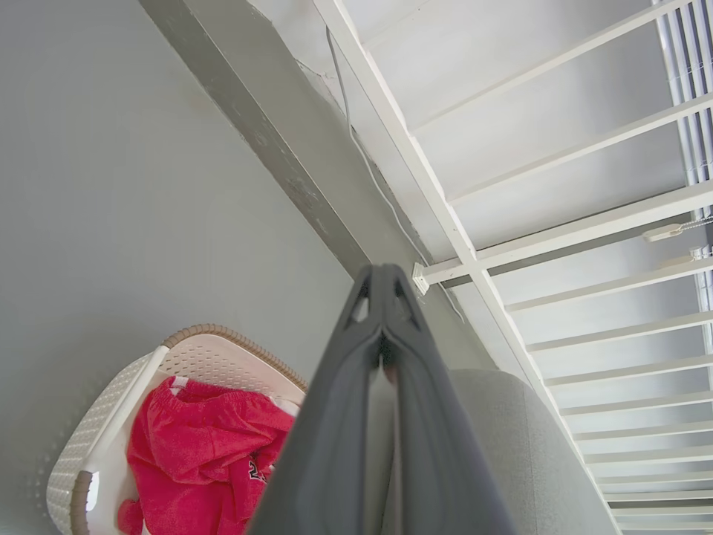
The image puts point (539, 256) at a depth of 109.6 cm.
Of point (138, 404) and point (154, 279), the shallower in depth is point (138, 404).
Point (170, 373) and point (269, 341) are 19.6 cm apart.
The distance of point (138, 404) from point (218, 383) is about 9.1 cm.
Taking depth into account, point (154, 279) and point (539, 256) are 102.8 cm apart.
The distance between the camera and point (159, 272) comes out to 50.8 cm.
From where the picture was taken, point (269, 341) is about 62.9 cm away.
